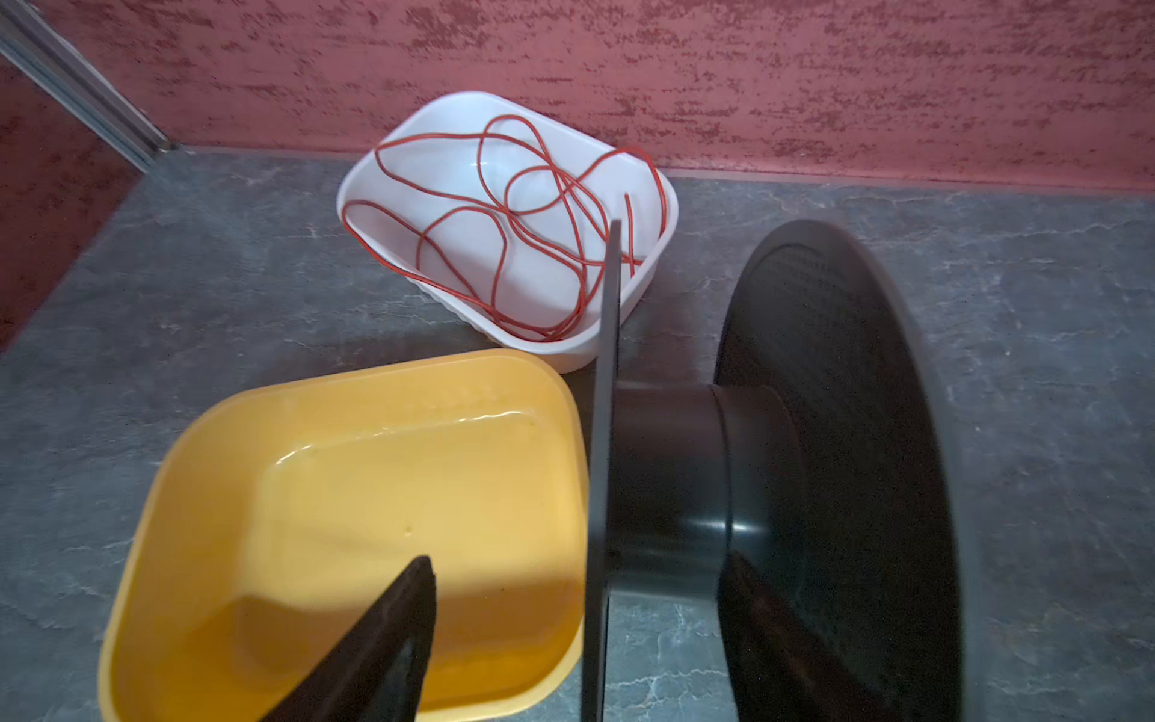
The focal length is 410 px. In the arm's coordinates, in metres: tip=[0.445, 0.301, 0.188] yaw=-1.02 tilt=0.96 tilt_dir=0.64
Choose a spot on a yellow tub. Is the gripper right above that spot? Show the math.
Yellow tub: at (375, 375)
Going straight down, the gripper lands at: (603, 582)
Error right in the picture ≈ -0.130 m
Error up in the picture ≈ 0.105 m
Picture right, in the arm's axes = (cos(yaw), sin(yaw)) = (cos(-1.02), sin(-1.02)) = (0.523, -0.852)
Picture up, in the arm's axes = (-sin(yaw), cos(yaw)) = (0.852, 0.523)
Move = error right · picture right + error up · picture up = -0.130 · (0.523, -0.852) + 0.105 · (0.852, 0.523) = (0.021, 0.166) m
Goal = tip + move = (0.445, 0.301) + (0.021, 0.166) = (0.466, 0.467) m
Distance to move = √(0.021² + 0.166²) = 0.167 m
Lined up (within 0.02 m)? 0.167 ≥ 0.02, so no
